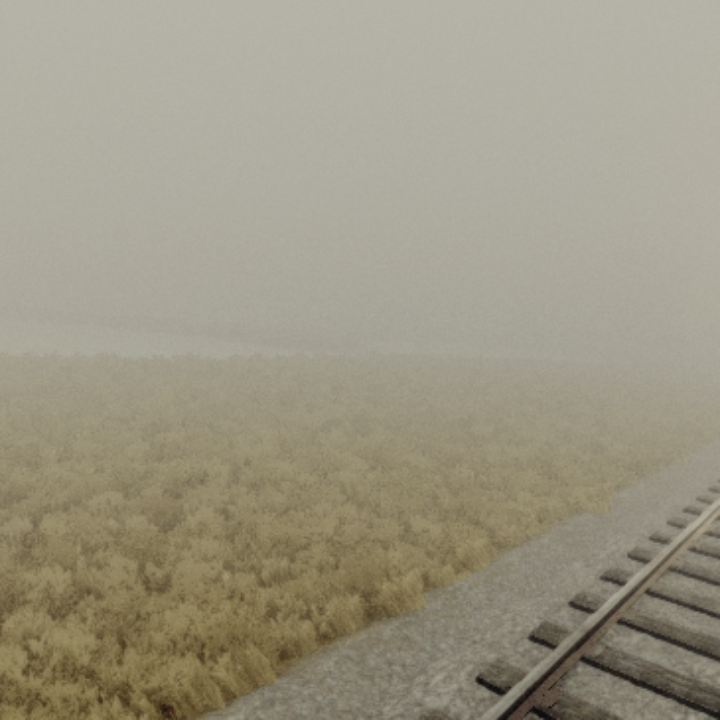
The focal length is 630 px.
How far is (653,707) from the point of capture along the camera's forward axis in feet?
18.0

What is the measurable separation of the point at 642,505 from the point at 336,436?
735 cm

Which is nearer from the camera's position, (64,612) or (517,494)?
(64,612)

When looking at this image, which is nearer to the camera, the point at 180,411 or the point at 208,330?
the point at 180,411

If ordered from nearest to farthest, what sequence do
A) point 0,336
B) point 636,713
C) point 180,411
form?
point 636,713
point 180,411
point 0,336

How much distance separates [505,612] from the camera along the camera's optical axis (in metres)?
7.31

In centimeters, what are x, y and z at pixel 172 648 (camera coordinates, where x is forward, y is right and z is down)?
(620, -184, 285)

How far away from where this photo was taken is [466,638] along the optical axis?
22.0ft

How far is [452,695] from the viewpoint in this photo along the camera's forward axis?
5.43 metres

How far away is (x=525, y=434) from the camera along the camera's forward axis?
18739 millimetres

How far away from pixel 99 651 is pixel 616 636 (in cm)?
547

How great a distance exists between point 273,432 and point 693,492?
971 cm

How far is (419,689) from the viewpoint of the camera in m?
5.52

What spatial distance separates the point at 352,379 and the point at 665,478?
53.8 ft

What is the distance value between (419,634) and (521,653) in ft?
3.57

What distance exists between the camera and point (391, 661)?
614 centimetres

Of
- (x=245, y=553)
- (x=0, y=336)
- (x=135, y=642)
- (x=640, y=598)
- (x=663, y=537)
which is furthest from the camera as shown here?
(x=0, y=336)

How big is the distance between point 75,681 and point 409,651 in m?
3.33

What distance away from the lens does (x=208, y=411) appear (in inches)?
751

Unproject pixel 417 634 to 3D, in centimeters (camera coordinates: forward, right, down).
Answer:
(670, 61, 293)

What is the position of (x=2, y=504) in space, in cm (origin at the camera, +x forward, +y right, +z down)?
(1003, -567, 231)

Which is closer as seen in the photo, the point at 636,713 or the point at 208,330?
the point at 636,713
